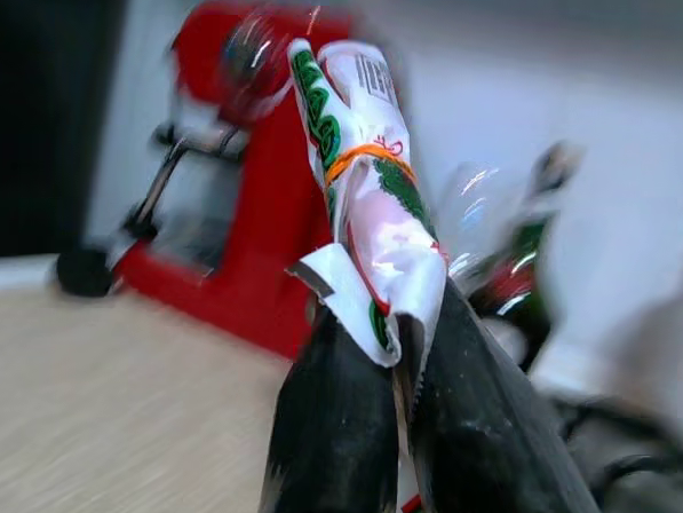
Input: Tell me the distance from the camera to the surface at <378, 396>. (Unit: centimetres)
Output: Approximately 6.0 centimetres.
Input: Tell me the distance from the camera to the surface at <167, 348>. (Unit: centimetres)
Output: Approximately 32.9 centimetres.
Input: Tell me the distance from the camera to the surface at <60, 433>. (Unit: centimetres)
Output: Approximately 21.6 centimetres.
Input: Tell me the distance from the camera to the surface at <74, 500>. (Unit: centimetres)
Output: Approximately 18.2 centimetres.
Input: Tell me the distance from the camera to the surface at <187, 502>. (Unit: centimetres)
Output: Approximately 19.8 centimetres.
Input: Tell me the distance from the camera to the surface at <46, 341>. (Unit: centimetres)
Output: Approximately 29.1 centimetres.
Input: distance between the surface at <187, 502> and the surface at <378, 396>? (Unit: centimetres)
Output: Approximately 17.7 centimetres.
